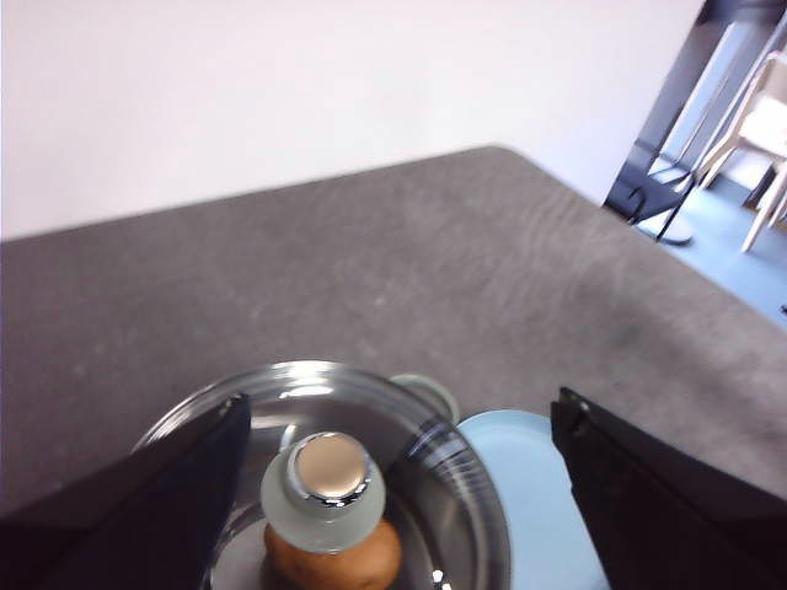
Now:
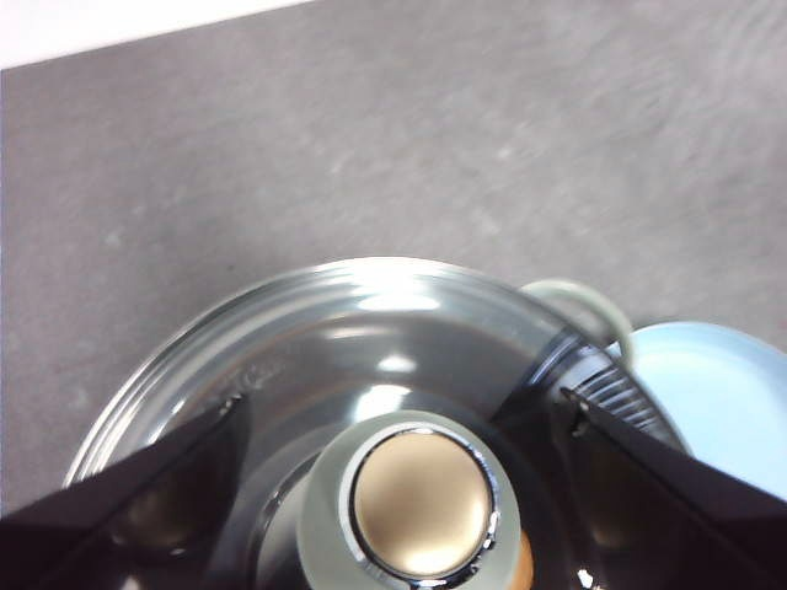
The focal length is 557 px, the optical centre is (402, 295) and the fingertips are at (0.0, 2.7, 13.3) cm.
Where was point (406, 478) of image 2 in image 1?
[322, 456]
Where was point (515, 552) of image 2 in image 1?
[379, 504]
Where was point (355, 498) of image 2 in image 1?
[297, 465]
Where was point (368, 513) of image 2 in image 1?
[304, 471]
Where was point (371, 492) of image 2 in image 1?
[305, 462]
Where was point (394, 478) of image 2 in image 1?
[316, 456]
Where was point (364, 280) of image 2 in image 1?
[286, 375]
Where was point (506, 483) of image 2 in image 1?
[376, 470]
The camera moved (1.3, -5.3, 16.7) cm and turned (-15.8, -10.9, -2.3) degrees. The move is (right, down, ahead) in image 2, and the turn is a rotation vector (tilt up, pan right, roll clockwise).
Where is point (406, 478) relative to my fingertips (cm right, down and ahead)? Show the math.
Match in image 1: (322, 456)
Lens distortion: small
Corrected for the turn = (322, 456) rotated by (15.8, 10.9, 2.3) degrees = (427, 296)
Parallax in y = 296 - 478 = -182 px
Pixels from centre = 296 - 295 = 1 px
Depth = (focal length * move down - pixels from centre * move ahead) / parallax = (557 * (-5.3) - 1 * 16.7) / (-182) = (-2952.1 - 16.7) / (-182) = -2968.8 / (-182) = 16.3 cm
Right of the camera = (x - centre x) * depth / focal length = (406 - 402) * 16.3 / 557 = 0.1 cm
Down from the camera = (y - centre y) * depth / focal length = (478 - 295) * 16.3 / 557 = 5.4 cm
Offset = (right, down, depth) - fingertips = (0.1, 5.4, 16.3) - (0.0, 2.7, 13.3) = (0.1, 2.7, 3.0) cm
Would closing now pinch that exact spot? no
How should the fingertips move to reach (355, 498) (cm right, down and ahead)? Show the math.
Match in image 1: (297, 465)
Lens distortion: small
Corrected for the turn = (297, 465) rotated by (15.8, 10.9, 2.3) degrees = (404, 303)
Parallax in y = 303 - 498 = -195 px
Pixels from centre = 303 - 295 = 8 px
Depth = (focal length * move down - pixels from centre * move ahead) / parallax = (557 * (-5.3) - 8 * 16.7) / (-195) = (-2952.1 - 133.6) / (-195) = -3085.7 / (-195) = 15.8 cm
Right of the camera = (x - centre x) * depth / focal length = (355 - 402) * 15.8 / 557 = -1.3 cm
Down from the camera = (y - centre y) * depth / focal length = (498 - 295) * 15.8 / 557 = 5.8 cm
Offset = (right, down, depth) - fingertips = (-1.3, 5.8, 15.8) - (0.0, 2.7, 13.3) = (-1.3, 3.1, 2.5) cm
Would closing now pinch that exact spot? no
